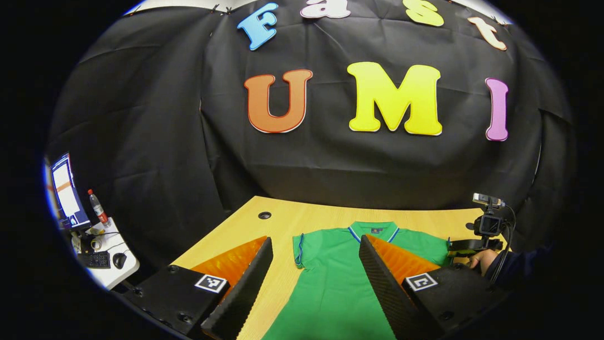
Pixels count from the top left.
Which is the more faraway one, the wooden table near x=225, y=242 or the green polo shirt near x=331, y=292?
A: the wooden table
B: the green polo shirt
A: the wooden table
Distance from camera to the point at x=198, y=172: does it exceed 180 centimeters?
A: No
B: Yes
A: No
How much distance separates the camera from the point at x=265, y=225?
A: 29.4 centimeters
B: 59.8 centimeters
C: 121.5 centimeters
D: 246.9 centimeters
B: 59.8 centimeters
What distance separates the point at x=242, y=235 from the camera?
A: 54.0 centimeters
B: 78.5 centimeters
A: 54.0 centimeters
